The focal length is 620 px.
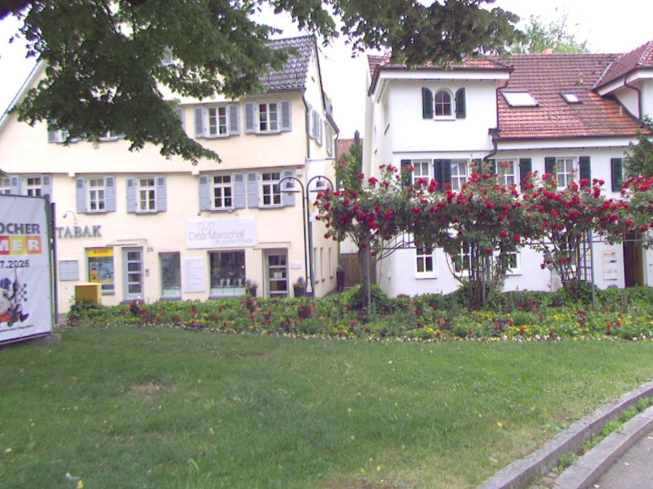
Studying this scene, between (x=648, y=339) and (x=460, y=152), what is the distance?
534 inches

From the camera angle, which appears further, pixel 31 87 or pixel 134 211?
pixel 134 211

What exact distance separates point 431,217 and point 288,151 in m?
10.3

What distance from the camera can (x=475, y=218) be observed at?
12.2 meters

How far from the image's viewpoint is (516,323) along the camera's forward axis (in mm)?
10006

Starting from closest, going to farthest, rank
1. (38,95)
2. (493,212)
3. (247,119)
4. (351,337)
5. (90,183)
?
(351,337) < (38,95) < (493,212) < (247,119) < (90,183)

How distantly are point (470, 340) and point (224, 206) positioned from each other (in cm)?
1788

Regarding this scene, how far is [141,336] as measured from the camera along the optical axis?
8944 millimetres

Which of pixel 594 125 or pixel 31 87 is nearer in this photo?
pixel 31 87

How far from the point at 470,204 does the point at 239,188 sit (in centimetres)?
1183

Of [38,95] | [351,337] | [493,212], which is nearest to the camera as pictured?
[351,337]

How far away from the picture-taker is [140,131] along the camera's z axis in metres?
10.7

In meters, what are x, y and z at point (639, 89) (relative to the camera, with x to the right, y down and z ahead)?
(11.46, -5.49, 22.51)

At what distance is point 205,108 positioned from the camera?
21.8m

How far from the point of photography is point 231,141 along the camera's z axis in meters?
21.7

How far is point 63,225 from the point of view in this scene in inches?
905

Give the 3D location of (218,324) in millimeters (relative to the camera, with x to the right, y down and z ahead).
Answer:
(-1882, 1346, 10757)

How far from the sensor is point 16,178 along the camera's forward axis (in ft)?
76.3

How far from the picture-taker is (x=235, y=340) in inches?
345

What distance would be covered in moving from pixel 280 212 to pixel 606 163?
11.7 m

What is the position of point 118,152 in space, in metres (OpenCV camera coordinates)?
(-7.59, -3.25, 22.43)

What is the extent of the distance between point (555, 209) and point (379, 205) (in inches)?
131

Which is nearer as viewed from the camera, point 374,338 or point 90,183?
point 374,338
